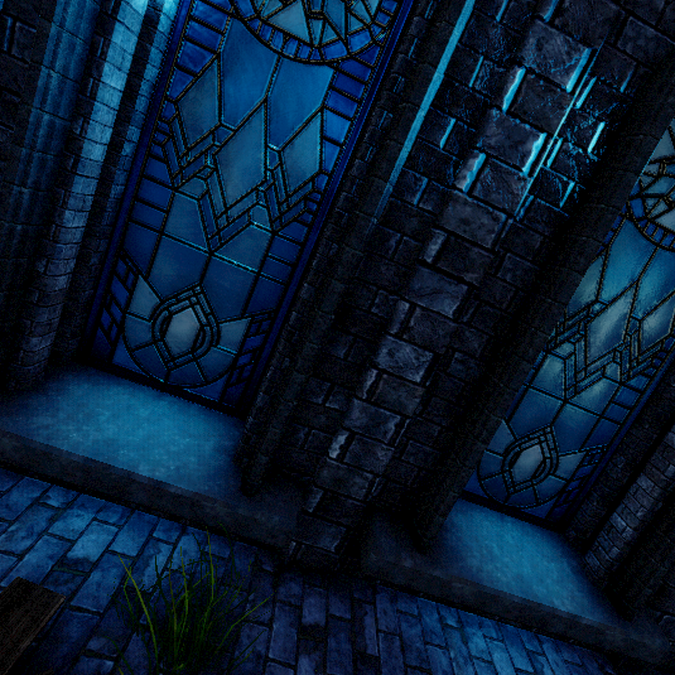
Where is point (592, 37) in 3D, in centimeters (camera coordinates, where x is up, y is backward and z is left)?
(166, -207, -141)

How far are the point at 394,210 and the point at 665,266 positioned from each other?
7.27 feet

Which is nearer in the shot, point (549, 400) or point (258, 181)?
point (258, 181)

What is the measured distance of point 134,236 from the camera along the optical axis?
113 inches

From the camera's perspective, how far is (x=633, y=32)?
212 cm

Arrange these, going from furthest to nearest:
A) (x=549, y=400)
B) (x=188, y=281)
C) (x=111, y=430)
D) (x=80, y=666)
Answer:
1. (x=549, y=400)
2. (x=188, y=281)
3. (x=111, y=430)
4. (x=80, y=666)

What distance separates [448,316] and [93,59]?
7.96 ft

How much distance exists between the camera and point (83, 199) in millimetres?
2458

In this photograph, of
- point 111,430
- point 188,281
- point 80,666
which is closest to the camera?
point 80,666

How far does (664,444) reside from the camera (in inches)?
119

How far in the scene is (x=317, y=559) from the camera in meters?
3.10

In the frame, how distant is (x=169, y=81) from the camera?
2581 mm

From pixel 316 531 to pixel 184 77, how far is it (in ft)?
10.5

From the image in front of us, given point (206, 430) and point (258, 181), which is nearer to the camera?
point (258, 181)

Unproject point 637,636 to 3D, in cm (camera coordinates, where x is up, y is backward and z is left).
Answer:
(-220, -294, -222)

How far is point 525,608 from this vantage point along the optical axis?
2.84 m

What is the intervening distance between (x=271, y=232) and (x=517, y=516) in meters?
3.19

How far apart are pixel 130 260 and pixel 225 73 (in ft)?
4.61

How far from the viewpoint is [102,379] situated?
309 cm

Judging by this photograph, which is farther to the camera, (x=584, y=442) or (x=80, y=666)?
(x=584, y=442)

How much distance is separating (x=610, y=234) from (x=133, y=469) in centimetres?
360

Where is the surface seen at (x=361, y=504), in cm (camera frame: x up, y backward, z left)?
(-119, -296, -18)

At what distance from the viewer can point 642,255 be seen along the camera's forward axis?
2876 mm
